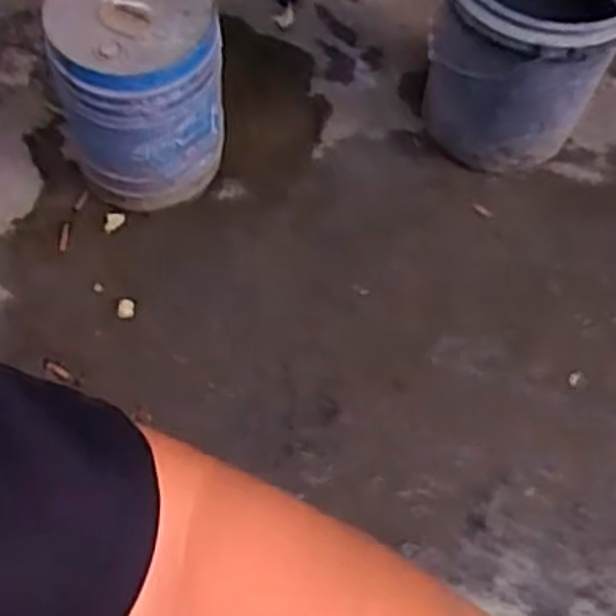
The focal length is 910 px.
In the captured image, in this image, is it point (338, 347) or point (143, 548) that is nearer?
point (143, 548)

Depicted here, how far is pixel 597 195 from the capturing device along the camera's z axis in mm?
1771

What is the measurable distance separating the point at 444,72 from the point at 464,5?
0.177 meters

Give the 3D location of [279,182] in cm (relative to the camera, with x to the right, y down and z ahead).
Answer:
(-5.5, -23.4, 171.7)

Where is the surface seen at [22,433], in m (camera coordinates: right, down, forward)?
(-0.088, 0.038, 0.275)

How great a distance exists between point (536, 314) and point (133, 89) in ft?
2.573

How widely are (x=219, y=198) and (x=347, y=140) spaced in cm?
27.7

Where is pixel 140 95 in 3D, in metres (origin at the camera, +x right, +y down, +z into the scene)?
(-0.251, -0.316, 1.354)

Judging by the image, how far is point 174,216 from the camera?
65.50 inches

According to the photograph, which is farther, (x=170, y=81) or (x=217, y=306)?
(x=217, y=306)

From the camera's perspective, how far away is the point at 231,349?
1506 millimetres

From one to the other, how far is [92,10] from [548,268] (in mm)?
901

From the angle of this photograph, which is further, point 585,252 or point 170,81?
point 585,252

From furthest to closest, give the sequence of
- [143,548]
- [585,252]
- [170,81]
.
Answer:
[585,252]
[170,81]
[143,548]

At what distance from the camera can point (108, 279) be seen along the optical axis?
1.584 m

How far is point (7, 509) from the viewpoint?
0.868ft

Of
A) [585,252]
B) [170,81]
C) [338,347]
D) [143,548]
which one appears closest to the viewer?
[143,548]

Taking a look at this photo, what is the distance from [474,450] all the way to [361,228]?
47.6 centimetres

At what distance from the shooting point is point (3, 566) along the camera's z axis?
0.865 feet

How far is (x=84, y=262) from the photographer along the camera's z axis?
62.90 inches

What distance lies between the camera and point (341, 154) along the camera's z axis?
1.757m

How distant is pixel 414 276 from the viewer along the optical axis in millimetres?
1641

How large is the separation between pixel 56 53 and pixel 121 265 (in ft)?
1.353
